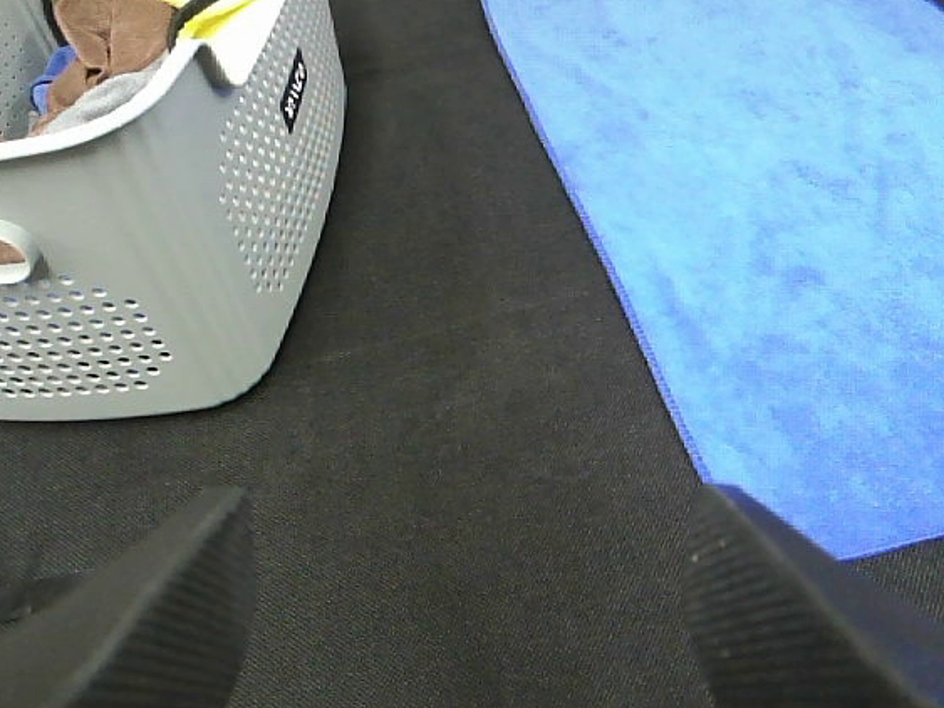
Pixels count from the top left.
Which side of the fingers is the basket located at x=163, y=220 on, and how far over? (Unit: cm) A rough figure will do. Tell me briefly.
Around 13 cm to the left.
